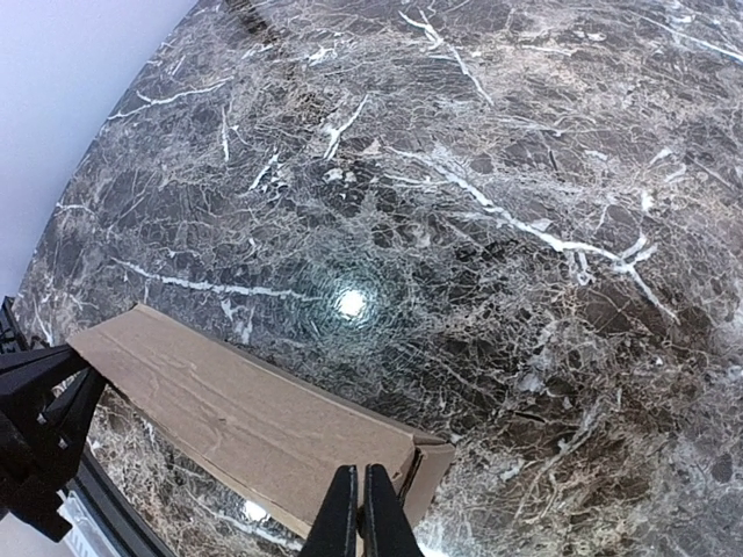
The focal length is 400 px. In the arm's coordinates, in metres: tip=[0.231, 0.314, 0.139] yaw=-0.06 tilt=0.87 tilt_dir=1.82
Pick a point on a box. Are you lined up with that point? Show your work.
Box: at (232, 406)
Going straight down, the gripper lands at: (400, 466)
Error right in the picture ≈ -0.064 m
Error up in the picture ≈ 0.021 m
Picture right, in the arm's axes = (cos(yaw), sin(yaw)) = (cos(-0.06), sin(-0.06)) = (0.998, -0.060)
Picture up, in the arm's axes = (-sin(yaw), cos(yaw)) = (0.060, 0.998)
Move = error right × picture right + error up × picture up = -0.064 × (0.998, -0.060) + 0.021 × (0.060, 0.998) = (-0.063, 0.025) m
New position = tip + move = (0.231, 0.314) + (-0.063, 0.025) = (0.168, 0.339) m
Length of the move = √((-0.063)² + 0.025²) = 0.068 m
Lined up (within 0.02 m)? 0.068 ≥ 0.02, so no
